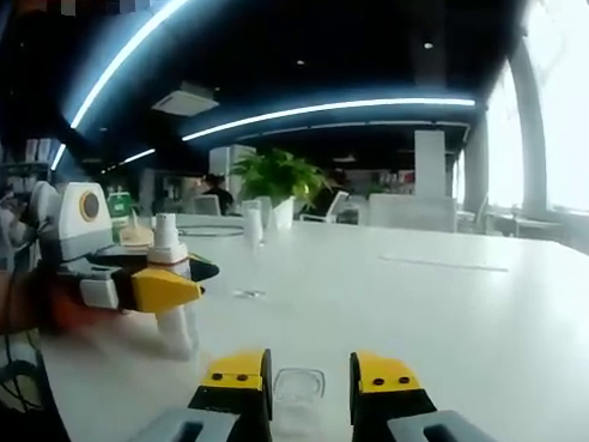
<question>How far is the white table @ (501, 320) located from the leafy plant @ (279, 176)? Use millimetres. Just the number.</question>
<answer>813</answer>
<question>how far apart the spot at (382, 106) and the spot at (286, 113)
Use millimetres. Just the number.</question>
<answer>1583</answer>
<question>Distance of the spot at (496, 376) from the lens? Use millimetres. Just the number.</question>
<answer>119</answer>
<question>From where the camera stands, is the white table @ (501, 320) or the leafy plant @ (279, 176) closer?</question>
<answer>white table</answer>
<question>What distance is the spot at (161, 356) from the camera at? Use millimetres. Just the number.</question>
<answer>169</answer>
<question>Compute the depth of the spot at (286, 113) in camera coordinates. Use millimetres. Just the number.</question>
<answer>3971</answer>
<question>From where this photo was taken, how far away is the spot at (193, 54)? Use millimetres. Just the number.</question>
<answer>2445</answer>
